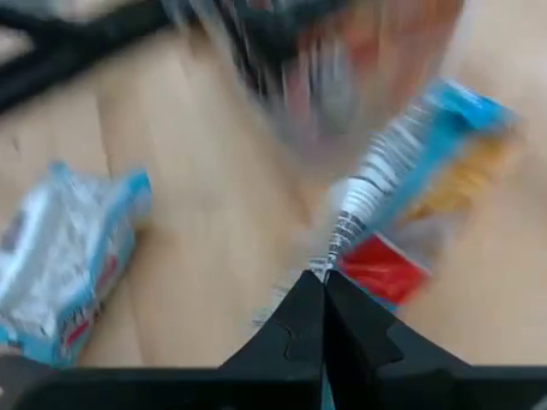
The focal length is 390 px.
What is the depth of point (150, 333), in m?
0.248
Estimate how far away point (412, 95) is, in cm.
23.8
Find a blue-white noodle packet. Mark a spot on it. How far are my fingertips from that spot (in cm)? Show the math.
Where the fingertips would meet: at (325, 283), depth ≈ 10.9 cm
Blue-white noodle packet: at (48, 273), depth ≈ 24.7 cm
Ahead = object depth - fingertip depth = 24.7 - 10.9 = 13.8 cm
Right of the fingertips ≈ -16.3 cm
Down from the fingertips ≈ 1.8 cm
Distance = √(ahead² + right² + down²) = √(13.8² + (-16.3)² + 1.8²) = 21.4 cm
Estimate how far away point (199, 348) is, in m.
0.236
